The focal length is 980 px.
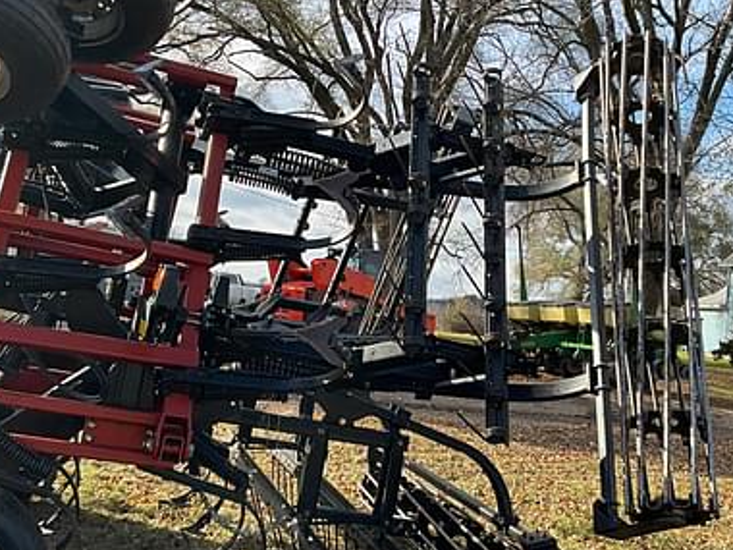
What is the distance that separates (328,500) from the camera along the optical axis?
17.2ft

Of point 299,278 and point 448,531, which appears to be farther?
point 299,278

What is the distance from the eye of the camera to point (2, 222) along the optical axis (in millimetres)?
3716

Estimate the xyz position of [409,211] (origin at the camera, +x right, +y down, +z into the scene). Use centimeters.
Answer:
(18, -26, 406)

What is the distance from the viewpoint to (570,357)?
61.2 feet

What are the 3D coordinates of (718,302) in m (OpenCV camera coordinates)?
(16.20, 1.24, 44.61)

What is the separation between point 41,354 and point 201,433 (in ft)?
2.91

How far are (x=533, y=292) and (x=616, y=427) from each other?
47.6m

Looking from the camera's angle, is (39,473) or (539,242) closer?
(39,473)

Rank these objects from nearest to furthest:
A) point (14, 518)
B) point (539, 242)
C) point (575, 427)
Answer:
1. point (14, 518)
2. point (575, 427)
3. point (539, 242)

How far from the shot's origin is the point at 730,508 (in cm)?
755

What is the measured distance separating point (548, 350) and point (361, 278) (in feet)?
21.5

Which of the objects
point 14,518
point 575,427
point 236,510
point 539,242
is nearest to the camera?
point 14,518

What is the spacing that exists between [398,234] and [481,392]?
3.97 ft

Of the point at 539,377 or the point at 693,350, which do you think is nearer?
the point at 693,350

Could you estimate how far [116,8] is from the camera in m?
3.87

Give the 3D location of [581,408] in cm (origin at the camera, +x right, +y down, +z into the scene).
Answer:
(309, 191, 1400)

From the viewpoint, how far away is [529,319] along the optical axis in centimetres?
1976

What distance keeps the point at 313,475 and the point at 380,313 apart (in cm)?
126

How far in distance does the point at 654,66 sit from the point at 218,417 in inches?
94.8

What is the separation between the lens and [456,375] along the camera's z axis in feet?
14.2

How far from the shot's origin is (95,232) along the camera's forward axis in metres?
4.05

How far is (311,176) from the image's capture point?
193 inches
